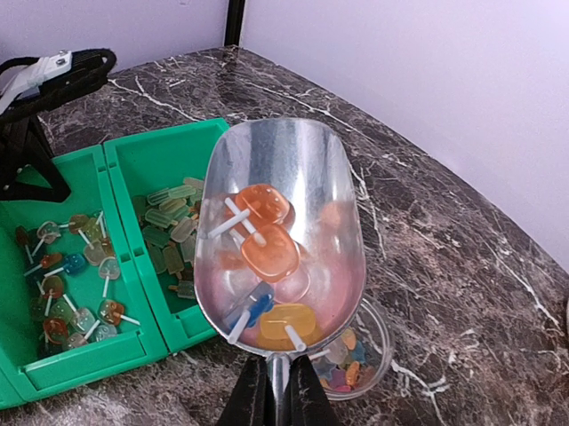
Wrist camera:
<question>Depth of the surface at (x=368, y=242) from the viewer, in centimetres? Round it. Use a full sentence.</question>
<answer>In this image, the depth of the surface at (x=368, y=242) is roughly 33 cm.</answer>
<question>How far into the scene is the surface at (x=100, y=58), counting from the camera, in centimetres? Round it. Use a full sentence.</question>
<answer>The depth of the surface at (x=100, y=58) is 17 cm.</answer>
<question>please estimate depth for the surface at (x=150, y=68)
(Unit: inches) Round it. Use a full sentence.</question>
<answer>From where the picture was taken, the surface at (x=150, y=68) is about 21 in away.</answer>
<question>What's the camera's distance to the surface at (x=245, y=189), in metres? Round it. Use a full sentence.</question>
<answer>The range from the camera to the surface at (x=245, y=189) is 0.11 m.</answer>
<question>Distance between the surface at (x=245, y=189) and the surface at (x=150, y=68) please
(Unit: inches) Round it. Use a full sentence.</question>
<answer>The vector from the surface at (x=245, y=189) to the surface at (x=150, y=68) has a length of 22 in.</answer>
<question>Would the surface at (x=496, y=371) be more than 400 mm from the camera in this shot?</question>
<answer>No</answer>
